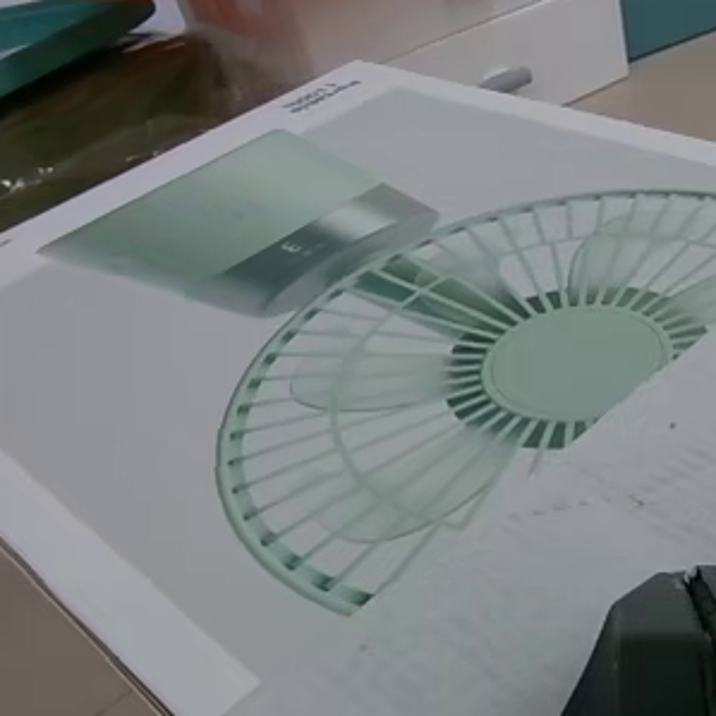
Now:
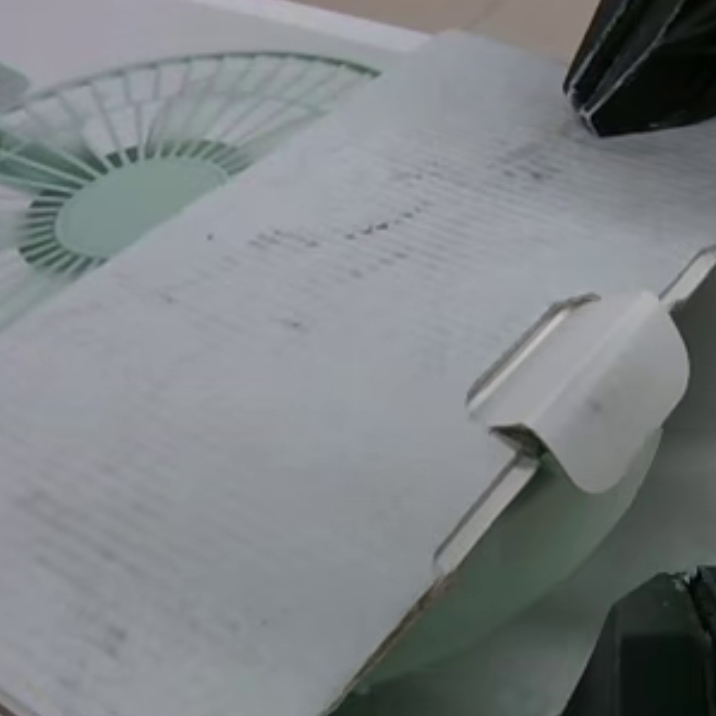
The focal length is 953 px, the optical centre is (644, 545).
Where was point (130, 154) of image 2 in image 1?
[552, 299]
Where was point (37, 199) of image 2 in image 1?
[459, 344]
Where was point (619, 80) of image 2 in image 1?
moved
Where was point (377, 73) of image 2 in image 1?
out of view
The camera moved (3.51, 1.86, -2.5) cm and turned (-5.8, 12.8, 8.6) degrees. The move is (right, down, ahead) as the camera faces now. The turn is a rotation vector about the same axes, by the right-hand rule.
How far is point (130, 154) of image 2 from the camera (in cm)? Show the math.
Same point in image 1: (552, 299)
Lens distortion: small
Corrected for the turn = (552, 299) rotated by (5.8, -12.8, -8.6) degrees = (275, 212)
Parallax in x = 275 - 130 = 145 px
Pixels from centre = 275 - 644 = -369 px
Depth = (focal length * move right - pixels from centre * move ahead) / parallax = (953 * 3.51 - (-369) * (-2.5)) / 145 = (3345.03 - 922.5) / 145 = 2422.53 / 145 = 16.7 cm
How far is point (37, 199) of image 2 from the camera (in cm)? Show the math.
Same point in image 1: (459, 344)
Lens distortion: too large to triangulate
Depth ~ 15.8 cm
